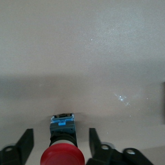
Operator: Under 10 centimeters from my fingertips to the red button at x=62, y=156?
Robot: yes
